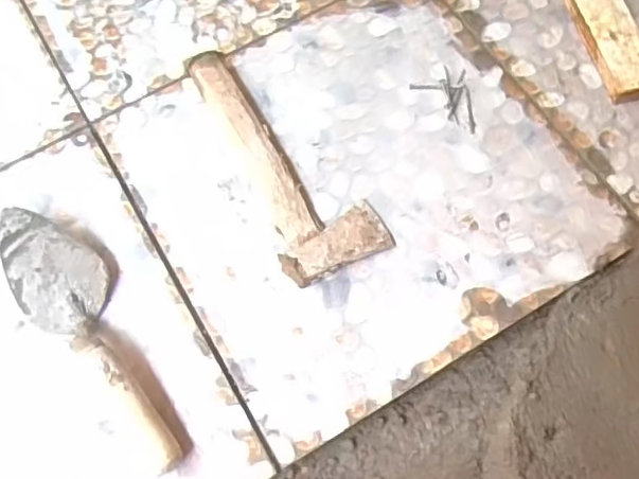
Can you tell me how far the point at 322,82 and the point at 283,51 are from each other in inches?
2.38

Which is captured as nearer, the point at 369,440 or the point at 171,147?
the point at 369,440

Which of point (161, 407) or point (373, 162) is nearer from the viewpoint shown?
point (161, 407)

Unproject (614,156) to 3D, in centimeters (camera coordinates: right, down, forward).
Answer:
(29.3, -8.3, 63.9)

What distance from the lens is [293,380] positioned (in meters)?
0.57

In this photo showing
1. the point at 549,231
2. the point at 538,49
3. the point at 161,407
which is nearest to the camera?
the point at 161,407

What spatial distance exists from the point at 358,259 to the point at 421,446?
17.5 centimetres

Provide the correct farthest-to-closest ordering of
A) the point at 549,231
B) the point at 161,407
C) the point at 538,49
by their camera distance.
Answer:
the point at 538,49, the point at 549,231, the point at 161,407

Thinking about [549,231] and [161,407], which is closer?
[161,407]

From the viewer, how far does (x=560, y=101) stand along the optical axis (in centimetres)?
66.7

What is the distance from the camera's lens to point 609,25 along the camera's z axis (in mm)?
676

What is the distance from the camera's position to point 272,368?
573mm

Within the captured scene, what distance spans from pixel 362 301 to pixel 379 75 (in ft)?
0.82

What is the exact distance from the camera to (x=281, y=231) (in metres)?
0.60

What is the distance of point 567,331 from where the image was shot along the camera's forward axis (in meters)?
0.58

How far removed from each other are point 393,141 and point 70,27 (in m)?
0.39

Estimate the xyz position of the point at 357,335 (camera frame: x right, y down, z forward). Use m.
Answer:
(0.034, 0.086, 0.580)

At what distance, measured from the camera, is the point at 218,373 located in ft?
1.88

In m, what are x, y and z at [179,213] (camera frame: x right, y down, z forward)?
(-0.138, -0.026, 0.633)

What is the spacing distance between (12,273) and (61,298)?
50 millimetres

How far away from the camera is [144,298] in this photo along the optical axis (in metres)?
0.60

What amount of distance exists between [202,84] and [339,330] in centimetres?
28.6

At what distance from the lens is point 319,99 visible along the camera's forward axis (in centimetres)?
67.7
